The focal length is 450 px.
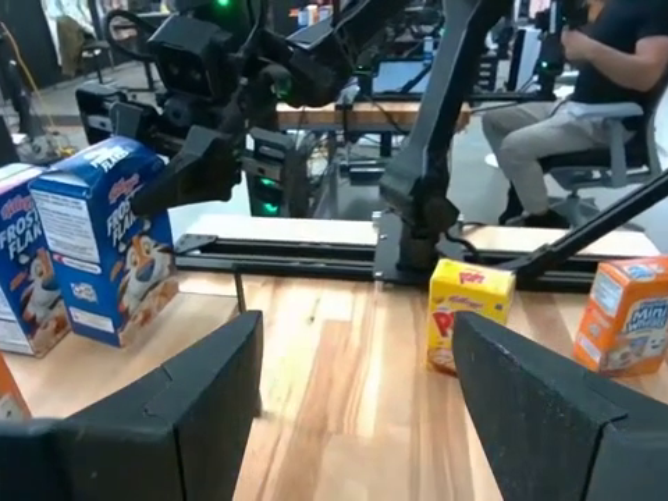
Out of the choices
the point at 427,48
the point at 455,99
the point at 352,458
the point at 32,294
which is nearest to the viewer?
the point at 32,294

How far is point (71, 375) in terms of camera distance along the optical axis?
0.306 metres

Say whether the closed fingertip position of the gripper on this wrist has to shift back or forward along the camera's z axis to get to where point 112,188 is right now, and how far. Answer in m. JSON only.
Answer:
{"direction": "forward", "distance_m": 0.154}

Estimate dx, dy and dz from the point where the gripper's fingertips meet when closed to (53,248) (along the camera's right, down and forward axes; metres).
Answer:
(-0.178, -0.021, 0.159)

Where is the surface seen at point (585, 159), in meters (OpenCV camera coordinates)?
(1.081, -0.393, 1.959)

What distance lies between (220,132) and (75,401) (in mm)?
212

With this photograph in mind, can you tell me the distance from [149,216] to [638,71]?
6.276 feet

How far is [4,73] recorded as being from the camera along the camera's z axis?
139.43 inches

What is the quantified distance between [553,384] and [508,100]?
1749 millimetres

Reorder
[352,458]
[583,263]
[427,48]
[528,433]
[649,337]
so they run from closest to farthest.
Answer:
[528,433], [352,458], [649,337], [583,263], [427,48]

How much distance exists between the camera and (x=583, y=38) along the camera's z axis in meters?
1.585

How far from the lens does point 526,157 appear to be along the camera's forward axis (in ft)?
6.501

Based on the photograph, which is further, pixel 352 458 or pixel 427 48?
pixel 427 48

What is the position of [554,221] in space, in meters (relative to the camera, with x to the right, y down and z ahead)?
(1.086, -0.141, 2.242)

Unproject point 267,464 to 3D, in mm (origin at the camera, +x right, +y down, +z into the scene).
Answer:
(-60, 195, 406)

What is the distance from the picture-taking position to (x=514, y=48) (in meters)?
2.176

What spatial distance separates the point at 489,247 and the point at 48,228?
0.609 meters

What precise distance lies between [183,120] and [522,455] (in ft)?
1.064

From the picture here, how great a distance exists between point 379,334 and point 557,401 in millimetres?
495

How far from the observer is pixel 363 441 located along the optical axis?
0.424 metres

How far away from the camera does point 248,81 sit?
1.270ft

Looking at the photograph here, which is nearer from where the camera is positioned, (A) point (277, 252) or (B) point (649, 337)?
(B) point (649, 337)

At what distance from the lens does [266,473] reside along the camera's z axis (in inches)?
15.68

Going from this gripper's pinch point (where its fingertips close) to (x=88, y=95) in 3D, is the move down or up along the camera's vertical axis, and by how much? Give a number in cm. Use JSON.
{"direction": "up", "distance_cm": 14.0}

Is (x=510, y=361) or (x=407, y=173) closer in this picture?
(x=510, y=361)

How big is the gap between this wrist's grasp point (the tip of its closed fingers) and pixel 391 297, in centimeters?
51.6

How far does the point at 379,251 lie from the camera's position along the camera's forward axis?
67.9 centimetres
